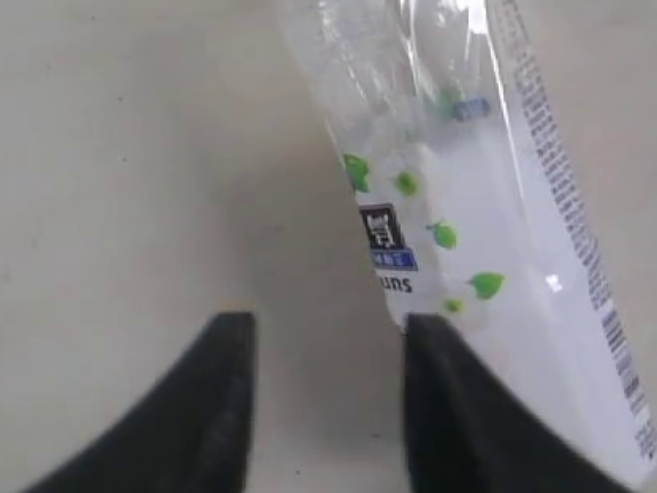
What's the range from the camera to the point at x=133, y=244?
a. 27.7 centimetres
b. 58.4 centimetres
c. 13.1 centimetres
a
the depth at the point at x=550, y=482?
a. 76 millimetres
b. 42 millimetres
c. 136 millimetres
a
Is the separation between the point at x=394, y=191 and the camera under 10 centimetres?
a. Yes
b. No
b
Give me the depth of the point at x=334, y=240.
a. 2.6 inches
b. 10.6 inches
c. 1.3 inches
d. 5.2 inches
b
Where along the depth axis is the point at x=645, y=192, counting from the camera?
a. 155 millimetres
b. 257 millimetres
b
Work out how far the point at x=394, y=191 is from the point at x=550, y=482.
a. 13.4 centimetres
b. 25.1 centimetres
a
